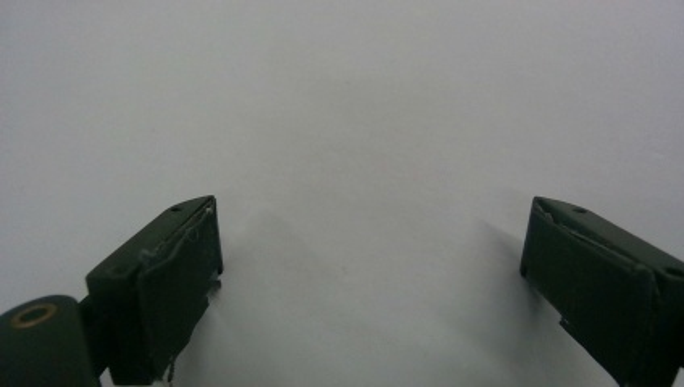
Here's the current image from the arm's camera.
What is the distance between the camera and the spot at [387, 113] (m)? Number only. 0.127
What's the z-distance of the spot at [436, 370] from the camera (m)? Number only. 0.090
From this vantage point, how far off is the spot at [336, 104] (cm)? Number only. 12.9
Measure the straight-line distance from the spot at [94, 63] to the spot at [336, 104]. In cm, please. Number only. 9.9
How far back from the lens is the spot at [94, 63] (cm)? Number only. 13.8
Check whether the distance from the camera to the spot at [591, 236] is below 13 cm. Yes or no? yes
